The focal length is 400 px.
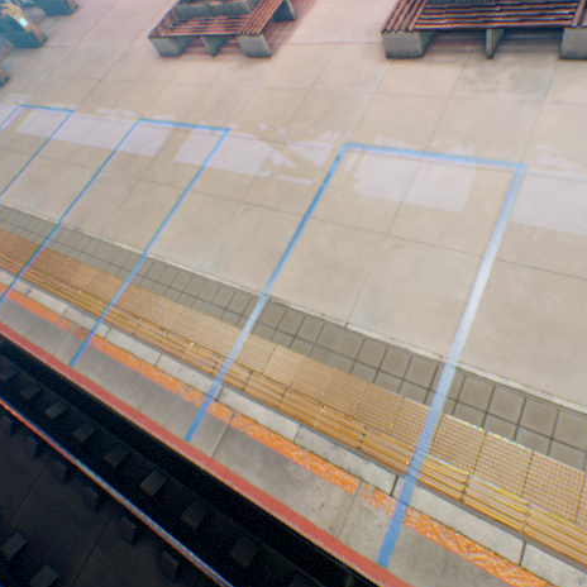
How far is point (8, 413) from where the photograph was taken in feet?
31.3

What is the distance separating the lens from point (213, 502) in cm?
686

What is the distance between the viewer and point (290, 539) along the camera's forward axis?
6.26 m

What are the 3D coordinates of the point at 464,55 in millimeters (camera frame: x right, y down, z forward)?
(3238, -4496, 7093)

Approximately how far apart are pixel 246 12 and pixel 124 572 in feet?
37.7

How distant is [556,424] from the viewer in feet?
13.9

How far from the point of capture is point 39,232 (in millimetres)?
9953

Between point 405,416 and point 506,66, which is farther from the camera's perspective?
point 506,66

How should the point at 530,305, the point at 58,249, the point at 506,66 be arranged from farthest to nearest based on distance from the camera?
the point at 58,249, the point at 506,66, the point at 530,305

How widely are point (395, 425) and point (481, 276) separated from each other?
2264 mm

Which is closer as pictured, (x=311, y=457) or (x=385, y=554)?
(x=385, y=554)

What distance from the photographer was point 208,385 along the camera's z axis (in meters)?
6.29

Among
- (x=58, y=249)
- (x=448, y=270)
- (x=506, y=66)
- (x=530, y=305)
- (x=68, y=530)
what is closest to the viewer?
(x=530, y=305)

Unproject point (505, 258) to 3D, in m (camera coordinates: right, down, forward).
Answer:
(2.88, -0.48, 5.19)

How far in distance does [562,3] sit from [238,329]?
7.42 m

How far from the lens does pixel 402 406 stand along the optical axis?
16.4 feet

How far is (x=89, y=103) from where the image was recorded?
12.0 metres

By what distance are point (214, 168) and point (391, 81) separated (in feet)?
13.0

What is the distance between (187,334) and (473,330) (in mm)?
4415

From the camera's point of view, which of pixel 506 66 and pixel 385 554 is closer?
pixel 385 554

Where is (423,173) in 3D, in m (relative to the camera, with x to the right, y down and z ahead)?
(2.13, -1.96, 6.32)

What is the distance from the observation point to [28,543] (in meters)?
7.89

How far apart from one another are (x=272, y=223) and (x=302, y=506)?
4.39 m
